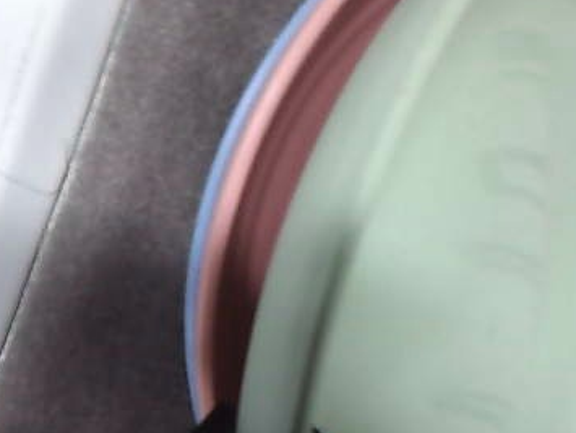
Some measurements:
[request] What is the depth value of the surface at (291,208), in cm? Digits only.
[reply] 8.9
[request] At what distance from the camera does the green plate at (531,255) appear, in cm? Digits only.
[reply] 16.7
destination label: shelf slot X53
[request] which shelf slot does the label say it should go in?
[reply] slot X53
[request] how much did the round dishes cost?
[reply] i can't tell what they cost from a photo.
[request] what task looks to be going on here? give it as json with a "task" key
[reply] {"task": "stacking or picking up dishes"}
[request] How far back from the lens is the pink plate at (279,141), in cm? Digits only.
[reply] 15.7
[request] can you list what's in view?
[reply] there are round green, pink and blue dishes that look stacked, a dark greyish surface and something white along the left side.
[request] Let me know the depth of the surface at (471,33). Answer in cm. Digits only.
[reply] 13.0
